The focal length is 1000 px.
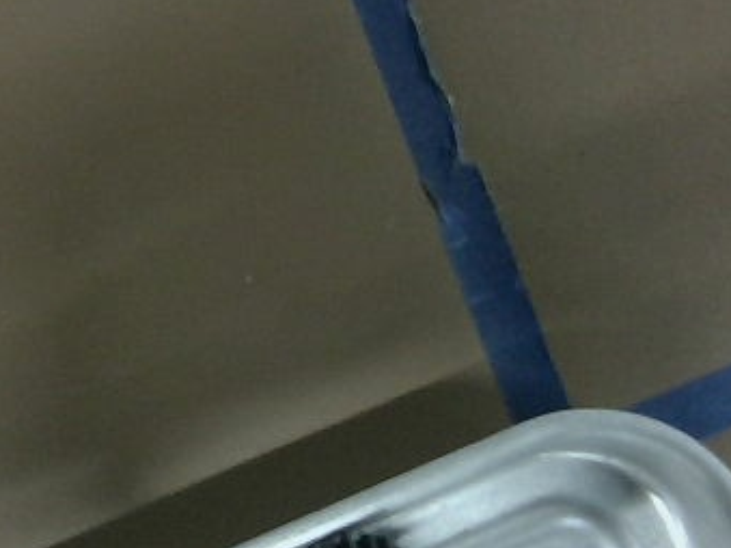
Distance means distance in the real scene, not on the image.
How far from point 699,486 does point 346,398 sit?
57 millimetres

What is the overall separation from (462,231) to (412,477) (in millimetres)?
42

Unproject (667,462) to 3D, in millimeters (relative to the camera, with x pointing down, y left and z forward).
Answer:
(30, -47, 160)

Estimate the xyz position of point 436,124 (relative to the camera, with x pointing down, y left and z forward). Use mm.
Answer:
(-25, -12, 169)

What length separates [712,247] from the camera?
17.2cm

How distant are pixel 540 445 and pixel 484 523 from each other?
18 millimetres

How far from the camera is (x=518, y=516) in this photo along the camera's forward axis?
166mm

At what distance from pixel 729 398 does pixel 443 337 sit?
0.05 metres

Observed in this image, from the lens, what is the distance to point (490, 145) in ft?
0.56

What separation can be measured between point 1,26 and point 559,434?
0.366 ft

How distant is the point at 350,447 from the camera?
0.545 feet

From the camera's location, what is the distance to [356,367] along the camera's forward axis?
0.546 feet

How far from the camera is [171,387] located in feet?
0.54

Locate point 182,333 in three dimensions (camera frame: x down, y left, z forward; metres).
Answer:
(0.010, 0.030, 0.164)

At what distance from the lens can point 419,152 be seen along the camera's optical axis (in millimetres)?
169

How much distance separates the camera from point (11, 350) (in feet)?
0.53

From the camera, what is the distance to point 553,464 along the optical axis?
6.37 inches

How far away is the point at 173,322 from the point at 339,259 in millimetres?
29
